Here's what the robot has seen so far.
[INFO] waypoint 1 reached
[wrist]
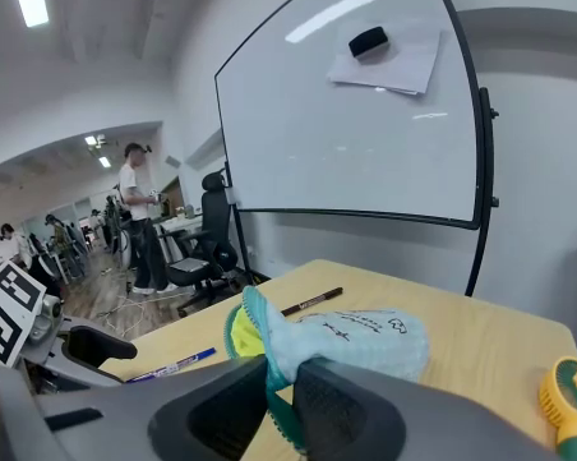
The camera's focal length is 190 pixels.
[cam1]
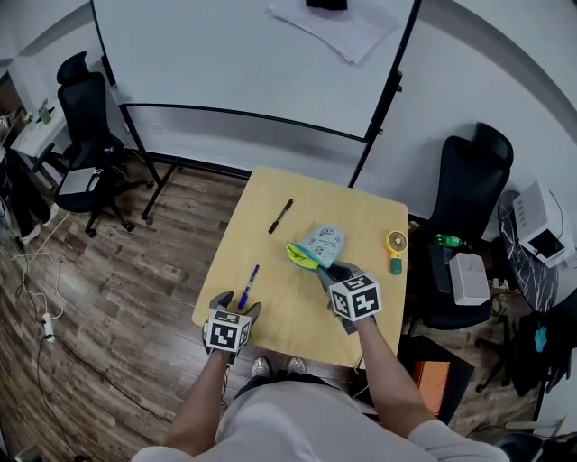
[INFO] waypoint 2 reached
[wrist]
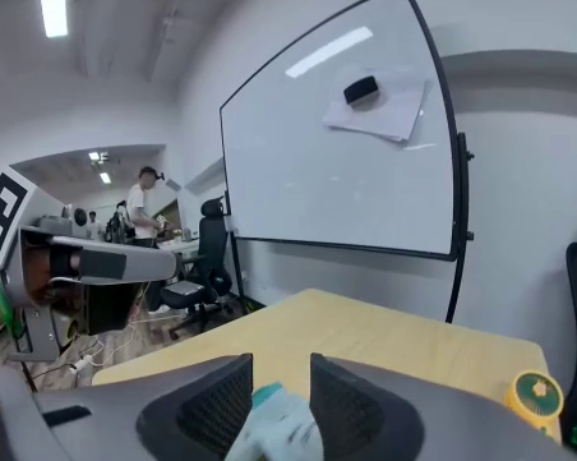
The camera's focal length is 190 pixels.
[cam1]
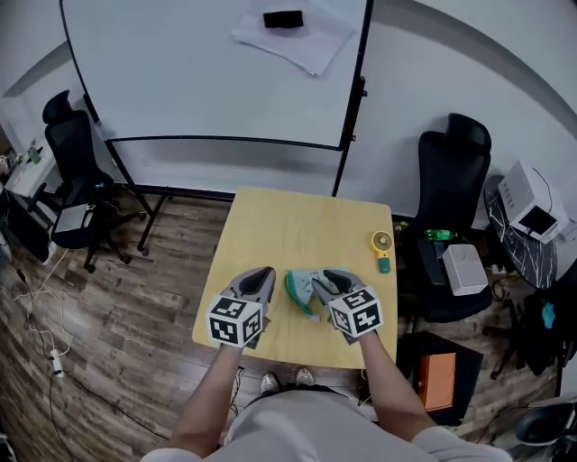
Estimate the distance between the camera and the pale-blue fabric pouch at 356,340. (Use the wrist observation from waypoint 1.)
Looks like 0.093 m.
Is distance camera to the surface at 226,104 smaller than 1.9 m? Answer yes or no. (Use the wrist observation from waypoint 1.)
Yes.
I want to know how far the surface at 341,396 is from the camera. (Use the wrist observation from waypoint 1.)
It's roughly 0.057 m from the lens.
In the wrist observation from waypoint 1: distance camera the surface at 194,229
Approximately 1.818 m.
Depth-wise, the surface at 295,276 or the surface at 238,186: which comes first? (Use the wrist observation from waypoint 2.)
Going with the surface at 238,186.
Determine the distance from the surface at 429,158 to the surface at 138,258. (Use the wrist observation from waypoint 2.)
I'd say 0.616 m.
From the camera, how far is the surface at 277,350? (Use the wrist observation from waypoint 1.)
About 0.089 m.
